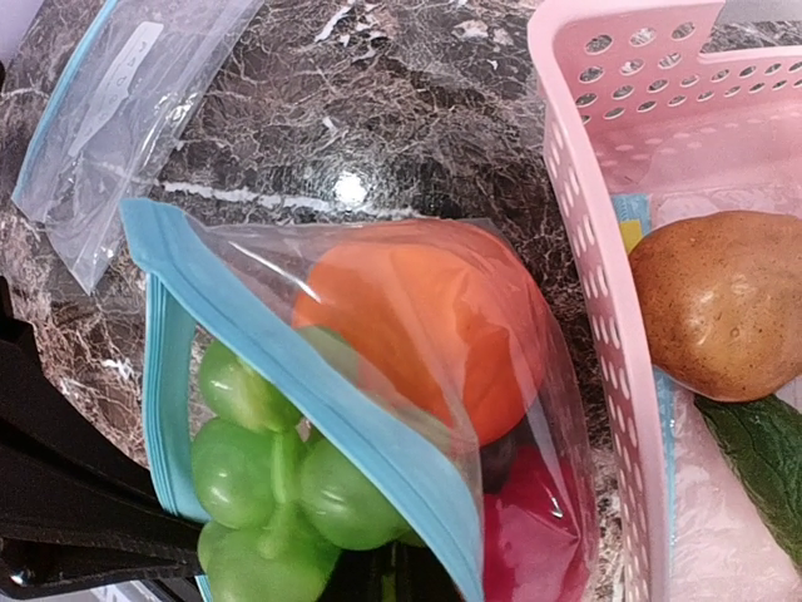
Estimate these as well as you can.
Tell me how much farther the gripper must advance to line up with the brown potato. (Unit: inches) 1.2
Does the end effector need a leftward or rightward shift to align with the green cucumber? right
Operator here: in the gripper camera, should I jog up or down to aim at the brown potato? up
